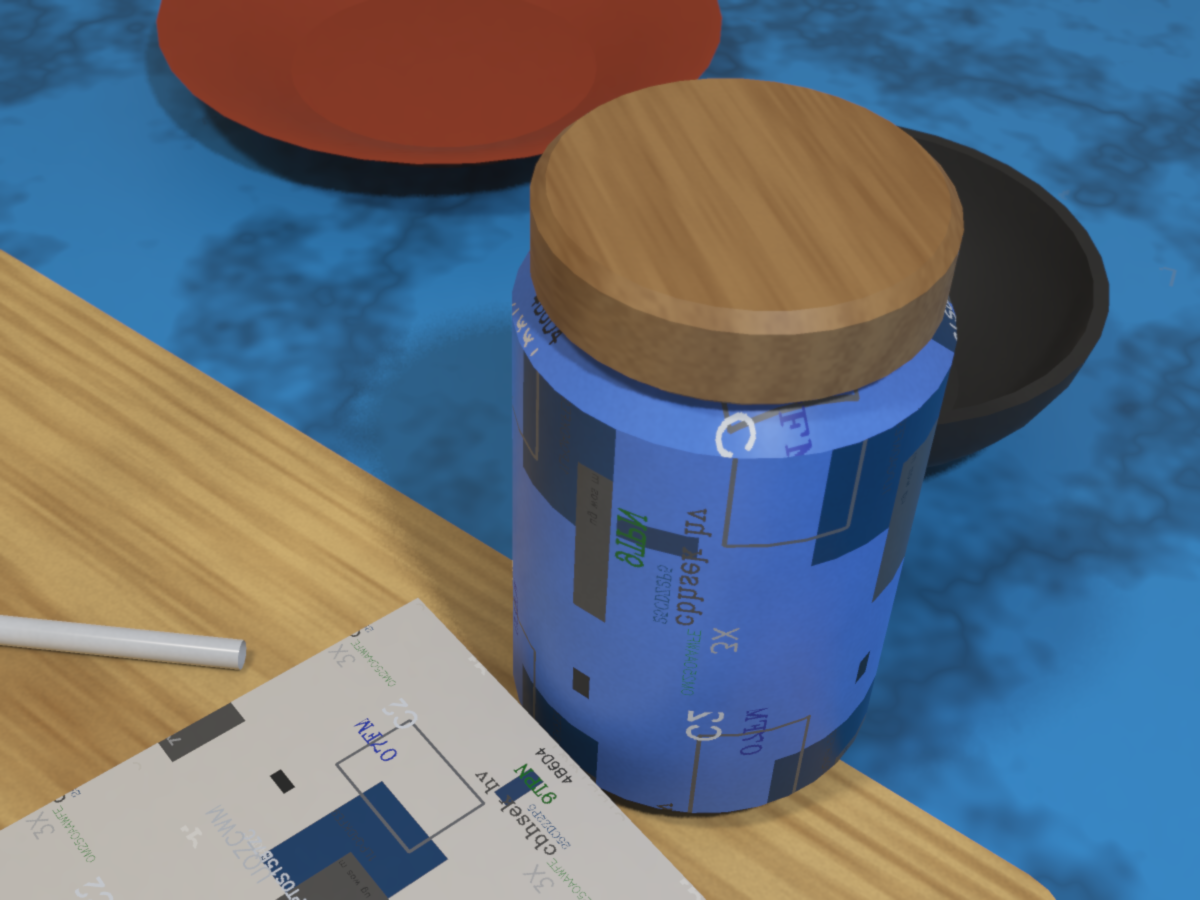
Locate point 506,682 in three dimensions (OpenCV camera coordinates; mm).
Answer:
(-16, 40, 281)

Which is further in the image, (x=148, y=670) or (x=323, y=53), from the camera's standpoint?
(x=323, y=53)

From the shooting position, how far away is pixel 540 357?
0.213 meters

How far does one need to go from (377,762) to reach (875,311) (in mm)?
107

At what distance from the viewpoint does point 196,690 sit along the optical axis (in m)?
0.277

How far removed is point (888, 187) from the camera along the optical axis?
21.1 centimetres

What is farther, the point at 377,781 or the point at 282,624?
the point at 282,624

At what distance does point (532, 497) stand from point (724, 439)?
0.039 meters

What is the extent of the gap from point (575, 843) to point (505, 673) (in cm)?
5.0

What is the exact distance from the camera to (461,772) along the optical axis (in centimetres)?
24.6

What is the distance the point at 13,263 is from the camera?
1.185ft

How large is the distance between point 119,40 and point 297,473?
17.8 centimetres

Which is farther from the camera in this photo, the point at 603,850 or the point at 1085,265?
the point at 1085,265

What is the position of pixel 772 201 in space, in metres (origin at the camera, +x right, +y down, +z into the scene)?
(0.022, -0.032, 0.208)

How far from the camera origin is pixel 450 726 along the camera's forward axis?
9.94 inches

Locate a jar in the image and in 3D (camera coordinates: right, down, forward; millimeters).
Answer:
[721, 430], at (15, -2, 202)

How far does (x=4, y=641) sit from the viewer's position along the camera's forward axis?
0.919ft

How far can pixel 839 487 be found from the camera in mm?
210
